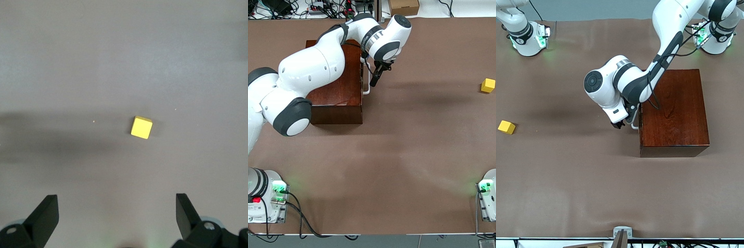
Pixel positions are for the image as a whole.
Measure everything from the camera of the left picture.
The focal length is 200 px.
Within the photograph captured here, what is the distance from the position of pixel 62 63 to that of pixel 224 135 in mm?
521

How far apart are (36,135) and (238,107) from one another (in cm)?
61.4

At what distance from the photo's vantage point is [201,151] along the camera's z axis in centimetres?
60.3

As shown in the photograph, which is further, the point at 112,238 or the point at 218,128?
the point at 112,238

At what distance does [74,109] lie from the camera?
606 mm

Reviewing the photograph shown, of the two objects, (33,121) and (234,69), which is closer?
(234,69)

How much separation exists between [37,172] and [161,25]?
1.919 ft

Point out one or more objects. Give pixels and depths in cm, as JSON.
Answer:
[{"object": "block", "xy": [141, 127], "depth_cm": 55.3}]

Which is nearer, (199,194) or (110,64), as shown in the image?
(110,64)

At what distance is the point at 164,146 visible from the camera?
0.609m

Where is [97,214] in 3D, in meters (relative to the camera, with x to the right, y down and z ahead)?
(-0.090, 0.306, 0.674)

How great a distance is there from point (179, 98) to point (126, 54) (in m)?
0.196

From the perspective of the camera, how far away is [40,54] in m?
0.581

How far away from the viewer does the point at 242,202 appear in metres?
0.626

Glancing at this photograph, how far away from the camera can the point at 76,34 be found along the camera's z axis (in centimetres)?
56.2

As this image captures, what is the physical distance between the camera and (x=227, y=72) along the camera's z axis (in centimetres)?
55.1

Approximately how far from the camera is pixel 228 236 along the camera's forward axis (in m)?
0.103

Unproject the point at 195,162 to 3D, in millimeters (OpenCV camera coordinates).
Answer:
(224, 121, 611)
